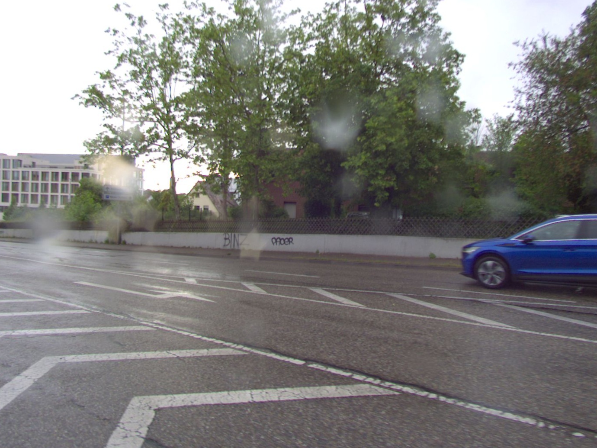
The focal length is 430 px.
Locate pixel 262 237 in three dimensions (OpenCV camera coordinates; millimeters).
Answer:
(-1808, 649, 21624)

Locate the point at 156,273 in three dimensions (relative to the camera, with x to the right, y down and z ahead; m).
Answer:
(-4.31, 1.47, 13.08)

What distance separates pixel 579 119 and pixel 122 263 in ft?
55.2

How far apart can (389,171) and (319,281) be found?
7.27 meters

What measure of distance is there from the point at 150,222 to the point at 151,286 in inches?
745

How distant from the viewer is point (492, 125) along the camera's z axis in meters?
36.5

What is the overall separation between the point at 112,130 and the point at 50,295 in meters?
21.6

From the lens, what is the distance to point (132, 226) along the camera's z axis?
106 feet

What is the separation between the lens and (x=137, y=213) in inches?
1285

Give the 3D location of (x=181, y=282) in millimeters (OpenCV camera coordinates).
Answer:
(-2979, 1460, 11007)

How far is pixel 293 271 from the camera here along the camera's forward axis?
1373 centimetres

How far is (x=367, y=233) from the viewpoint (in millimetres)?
19801

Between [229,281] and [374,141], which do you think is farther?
[374,141]

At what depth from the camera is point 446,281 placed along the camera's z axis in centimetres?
1096

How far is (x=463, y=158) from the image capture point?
16759 mm

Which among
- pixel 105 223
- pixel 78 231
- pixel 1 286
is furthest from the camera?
pixel 78 231

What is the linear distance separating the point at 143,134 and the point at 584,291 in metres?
24.1

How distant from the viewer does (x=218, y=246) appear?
23.8 m

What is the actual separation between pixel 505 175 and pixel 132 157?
94.3 ft

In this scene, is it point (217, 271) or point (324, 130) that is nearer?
point (217, 271)

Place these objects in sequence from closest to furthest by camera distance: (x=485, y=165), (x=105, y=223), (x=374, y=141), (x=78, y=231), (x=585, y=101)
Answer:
(x=585, y=101)
(x=374, y=141)
(x=485, y=165)
(x=105, y=223)
(x=78, y=231)

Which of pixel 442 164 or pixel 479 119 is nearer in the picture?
pixel 442 164

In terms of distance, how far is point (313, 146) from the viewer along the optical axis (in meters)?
17.5
